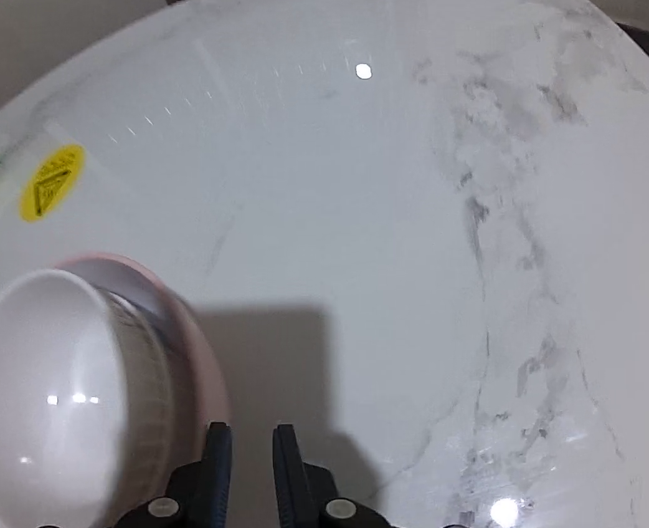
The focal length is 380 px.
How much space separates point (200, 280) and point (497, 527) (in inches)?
8.71

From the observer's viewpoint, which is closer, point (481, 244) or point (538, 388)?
point (538, 388)

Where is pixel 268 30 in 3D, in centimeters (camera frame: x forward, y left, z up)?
(35.1, 4.5, 25.2)

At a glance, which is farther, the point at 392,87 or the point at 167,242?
the point at 392,87

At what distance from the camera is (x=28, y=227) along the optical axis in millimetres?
297

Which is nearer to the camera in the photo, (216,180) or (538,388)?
(538,388)

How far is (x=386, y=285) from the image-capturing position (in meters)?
0.207

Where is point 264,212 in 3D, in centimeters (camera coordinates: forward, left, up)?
(24.2, 3.8, 3.3)

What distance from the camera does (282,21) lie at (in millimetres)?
356

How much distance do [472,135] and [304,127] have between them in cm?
11.9

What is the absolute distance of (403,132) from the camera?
25.3 centimetres

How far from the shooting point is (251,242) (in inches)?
9.22

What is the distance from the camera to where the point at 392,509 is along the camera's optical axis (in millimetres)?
156

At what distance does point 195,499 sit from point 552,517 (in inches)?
7.08

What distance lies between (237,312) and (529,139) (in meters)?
0.234

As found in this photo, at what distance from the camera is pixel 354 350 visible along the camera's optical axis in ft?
0.638

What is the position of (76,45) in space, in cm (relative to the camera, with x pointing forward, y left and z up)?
(86.9, 70.4, 73.1)

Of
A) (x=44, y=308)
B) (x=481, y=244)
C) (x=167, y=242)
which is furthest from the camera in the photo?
(x=167, y=242)

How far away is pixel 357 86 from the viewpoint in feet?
0.928

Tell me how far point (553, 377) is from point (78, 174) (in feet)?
1.349

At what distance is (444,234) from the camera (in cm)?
21.5

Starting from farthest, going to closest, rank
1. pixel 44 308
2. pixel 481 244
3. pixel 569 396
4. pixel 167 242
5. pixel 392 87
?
pixel 392 87 > pixel 167 242 > pixel 481 244 > pixel 569 396 > pixel 44 308

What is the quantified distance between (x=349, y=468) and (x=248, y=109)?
26.8cm
